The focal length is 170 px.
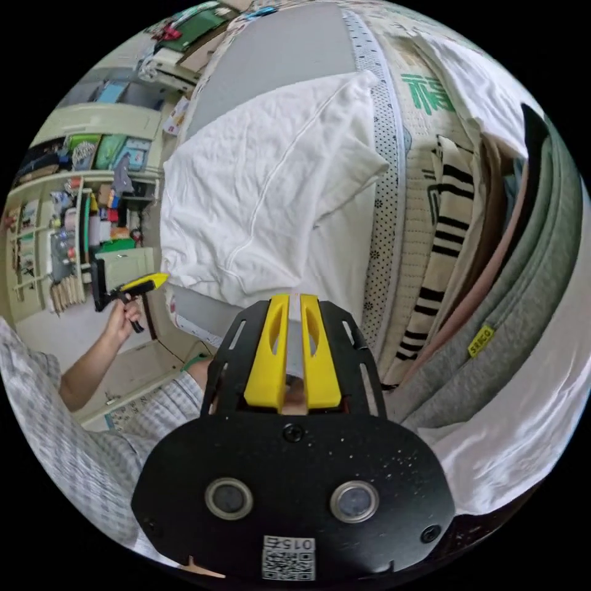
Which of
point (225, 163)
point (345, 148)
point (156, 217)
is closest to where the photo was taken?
point (345, 148)

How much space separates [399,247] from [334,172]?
10.5cm

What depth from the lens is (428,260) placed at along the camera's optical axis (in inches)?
5.84

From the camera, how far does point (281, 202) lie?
0.581ft

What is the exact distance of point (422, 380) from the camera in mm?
123

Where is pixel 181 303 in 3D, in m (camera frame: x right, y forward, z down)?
(-0.270, 0.354, 0.005)

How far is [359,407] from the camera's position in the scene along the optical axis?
5.6cm

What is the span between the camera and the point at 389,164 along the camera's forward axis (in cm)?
13.2

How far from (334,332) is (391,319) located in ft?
0.419

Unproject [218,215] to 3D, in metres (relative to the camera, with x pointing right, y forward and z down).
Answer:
(-0.114, 0.219, -0.122)

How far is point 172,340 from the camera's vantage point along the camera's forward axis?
154.8cm

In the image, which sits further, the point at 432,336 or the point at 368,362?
the point at 432,336

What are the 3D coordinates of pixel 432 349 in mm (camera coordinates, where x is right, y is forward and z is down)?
(136, 140, 49)

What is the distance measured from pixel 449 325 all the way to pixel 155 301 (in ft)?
7.373

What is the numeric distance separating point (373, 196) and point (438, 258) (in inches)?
3.53

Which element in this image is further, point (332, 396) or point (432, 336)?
point (432, 336)

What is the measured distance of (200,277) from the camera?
27.2 cm

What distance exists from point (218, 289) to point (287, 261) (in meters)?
0.136

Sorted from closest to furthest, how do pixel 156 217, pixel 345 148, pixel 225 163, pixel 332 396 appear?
pixel 332 396, pixel 345 148, pixel 225 163, pixel 156 217

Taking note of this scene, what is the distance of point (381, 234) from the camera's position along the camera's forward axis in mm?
160

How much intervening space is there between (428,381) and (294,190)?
0.229m

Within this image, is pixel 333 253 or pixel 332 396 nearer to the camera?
pixel 332 396

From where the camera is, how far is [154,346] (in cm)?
174.3
